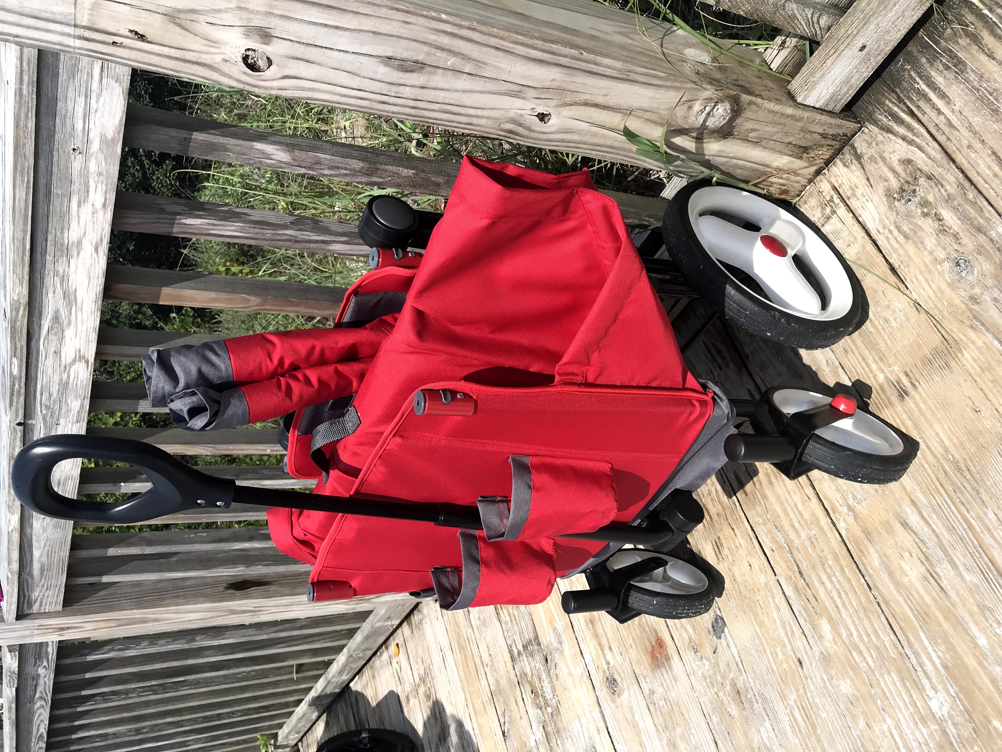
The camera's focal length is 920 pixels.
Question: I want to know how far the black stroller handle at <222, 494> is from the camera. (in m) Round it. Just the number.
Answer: 0.86

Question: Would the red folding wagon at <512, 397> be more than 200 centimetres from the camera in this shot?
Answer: No.

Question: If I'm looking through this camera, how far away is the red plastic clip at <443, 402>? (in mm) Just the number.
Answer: 890

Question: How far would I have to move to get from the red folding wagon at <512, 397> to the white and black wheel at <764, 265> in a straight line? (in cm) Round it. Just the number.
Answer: 42

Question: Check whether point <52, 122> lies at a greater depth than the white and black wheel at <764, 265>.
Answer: No.

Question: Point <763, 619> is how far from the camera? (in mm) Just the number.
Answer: 1273

